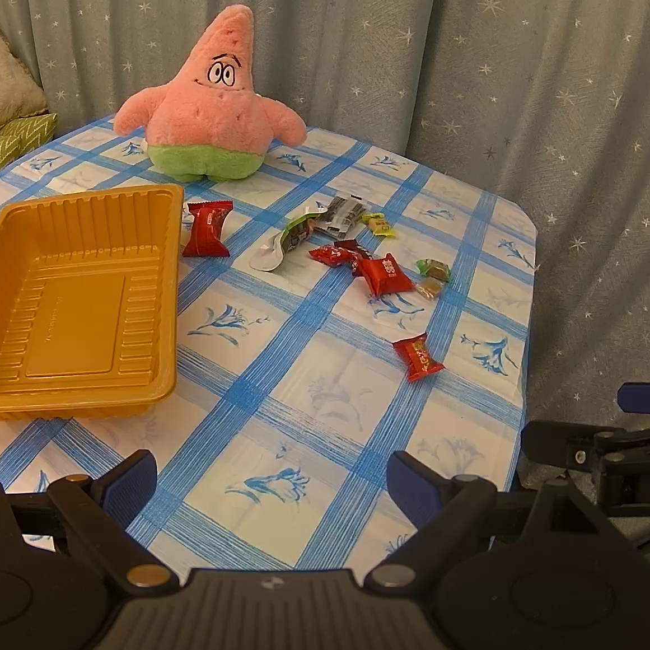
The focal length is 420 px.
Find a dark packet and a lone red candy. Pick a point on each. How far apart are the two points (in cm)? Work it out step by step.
Dark packet: at (341, 215), depth ≈ 46.1 cm
Lone red candy: at (418, 355), depth ≈ 34.7 cm
Gap across the image ≈ 16.8 cm
Depth gap = 46.1 - 34.7 = 11.4 cm
Straight-line distance = √(gap across the image² + depth gap²) = √(16.8² + 11.4²) = 20.3 cm
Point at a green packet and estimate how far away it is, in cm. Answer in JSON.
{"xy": [297, 232], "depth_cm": 42.9}
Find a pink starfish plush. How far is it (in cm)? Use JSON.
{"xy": [215, 106], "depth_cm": 43.1}
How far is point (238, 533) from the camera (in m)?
0.264
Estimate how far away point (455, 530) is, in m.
0.071
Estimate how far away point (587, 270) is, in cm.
64.5
